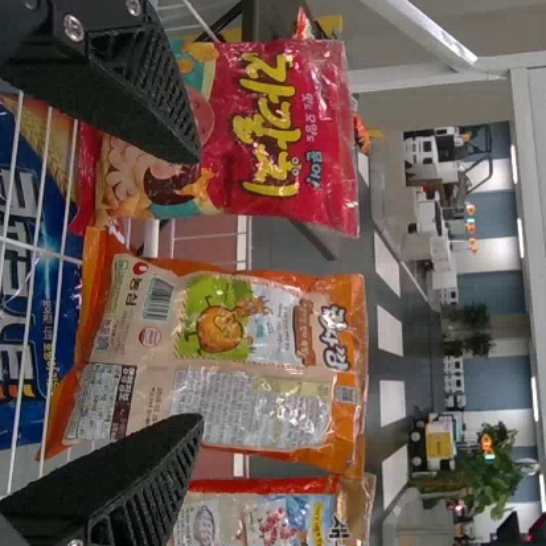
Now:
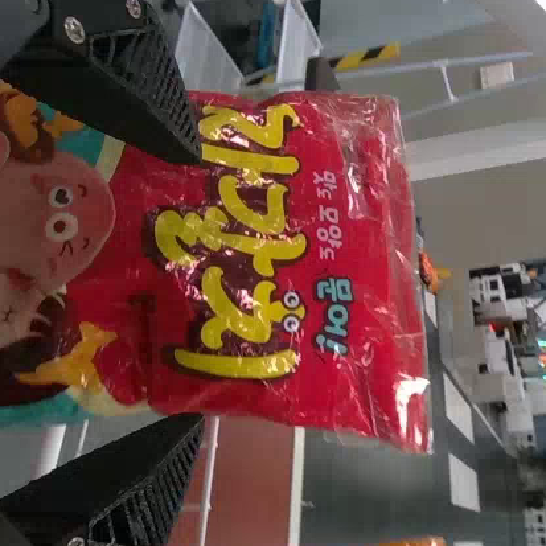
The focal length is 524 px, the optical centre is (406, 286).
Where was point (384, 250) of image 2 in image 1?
[337, 136]
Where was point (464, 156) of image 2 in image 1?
[380, 83]
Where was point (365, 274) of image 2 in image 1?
[328, 149]
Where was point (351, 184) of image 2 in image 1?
[320, 100]
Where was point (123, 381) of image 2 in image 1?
[217, 196]
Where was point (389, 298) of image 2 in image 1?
[339, 161]
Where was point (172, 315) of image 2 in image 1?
[242, 166]
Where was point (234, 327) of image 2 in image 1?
[270, 172]
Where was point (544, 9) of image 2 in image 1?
[418, 22]
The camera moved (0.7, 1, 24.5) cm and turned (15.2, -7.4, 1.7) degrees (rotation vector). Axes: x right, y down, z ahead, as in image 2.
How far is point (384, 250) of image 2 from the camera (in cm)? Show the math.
Same point in image 1: (337, 136)
Lens distortion: small
Corrected for the turn = (337, 136) rotated by (-15.2, 7.4, -1.7) degrees = (405, 281)
Parallax in y = 281 - 250 = 31 px
Pixels from centre = 281 - 286 = -5 px
Depth = (focal length × move down - pixels from centre × move ahead) / parallax = (524 × 1 - (-5) × 24.5) / 31 = (524 - (-122.5)) / 31 = 646.5 / 31 = 20.9 cm
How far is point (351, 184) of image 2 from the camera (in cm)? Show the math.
Same point in image 1: (320, 100)
Lens distortion: small
Corrected for the turn = (320, 100) rotated by (-15.2, 7.4, -1.7) degrees = (388, 249)
Parallax in y = 249 - 184 = 65 px
Pixels from centre = 249 - 286 = -37 px
Depth = (focal length × move down - pixels from centre × move ahead) / parallax = (524 × 1 - (-37) × 24.5) / 65 = (524 - (-906.5)) / 65 = 1430.5 / 65 = 22.0 cm
